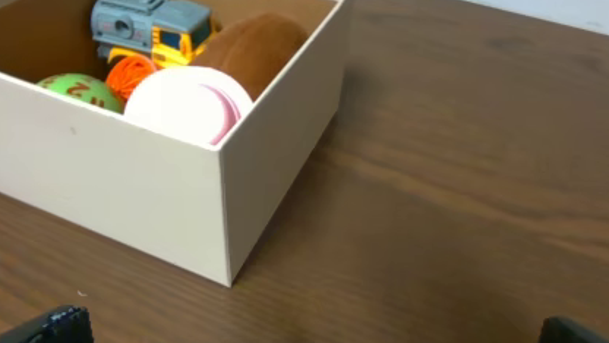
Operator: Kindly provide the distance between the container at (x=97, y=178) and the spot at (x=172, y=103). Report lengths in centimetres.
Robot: 5.5 cm.
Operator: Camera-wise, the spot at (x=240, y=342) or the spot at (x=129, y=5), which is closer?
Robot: The spot at (x=240, y=342).
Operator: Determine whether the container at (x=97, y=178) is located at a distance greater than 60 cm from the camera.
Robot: No.
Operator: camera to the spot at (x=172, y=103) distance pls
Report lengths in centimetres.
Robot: 23.0 cm.
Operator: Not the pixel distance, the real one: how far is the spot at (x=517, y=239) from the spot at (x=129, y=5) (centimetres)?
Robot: 31.2 cm.
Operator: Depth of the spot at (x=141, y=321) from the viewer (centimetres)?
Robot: 24.7 cm.
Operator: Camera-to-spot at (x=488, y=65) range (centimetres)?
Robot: 46.1 cm.
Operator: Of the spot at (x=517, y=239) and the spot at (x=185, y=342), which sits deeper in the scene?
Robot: The spot at (x=517, y=239).
